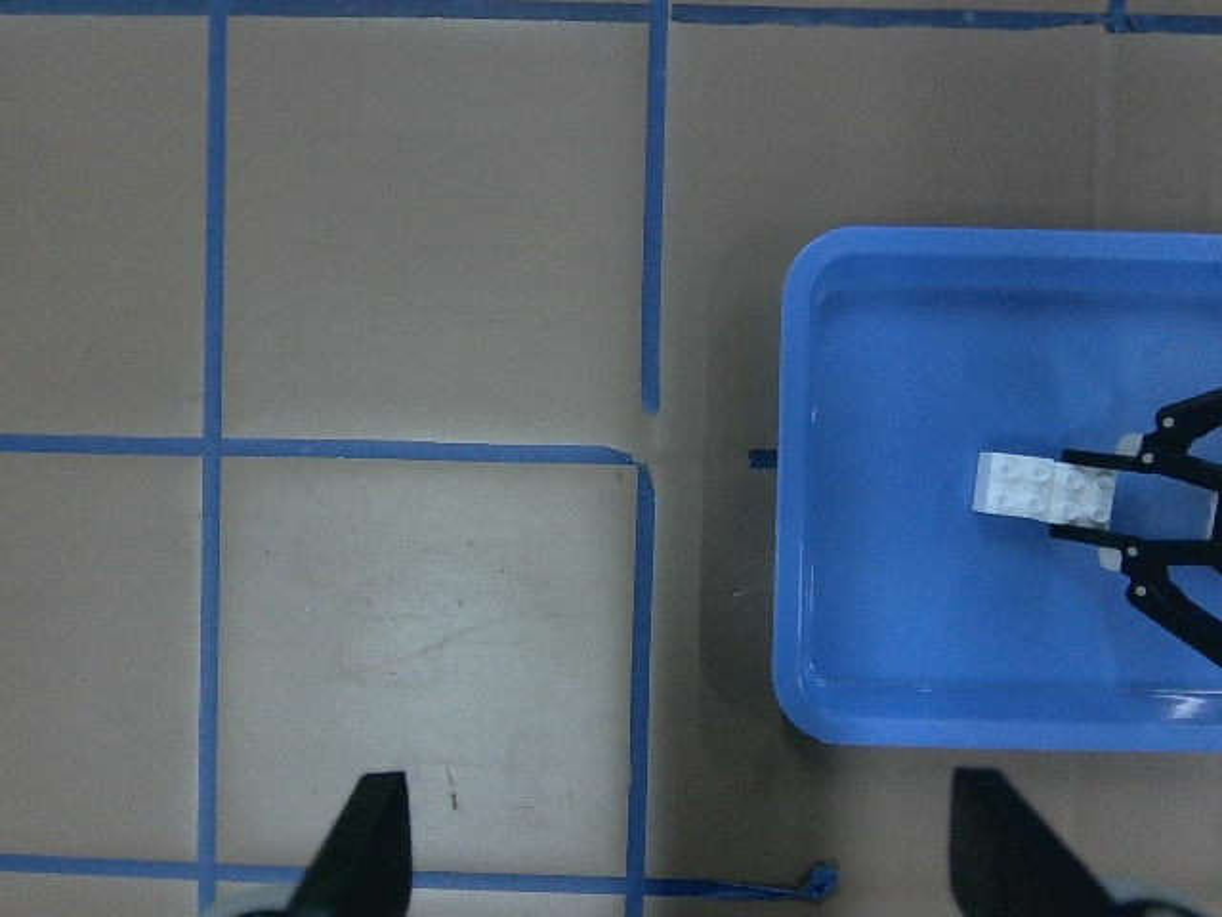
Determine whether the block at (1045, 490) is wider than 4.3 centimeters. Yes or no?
no
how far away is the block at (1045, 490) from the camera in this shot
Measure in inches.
18.1 inches
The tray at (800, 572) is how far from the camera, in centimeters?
45.4 centimeters
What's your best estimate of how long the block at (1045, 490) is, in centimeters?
6.9 centimeters
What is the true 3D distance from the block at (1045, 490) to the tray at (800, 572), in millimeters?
135 millimeters
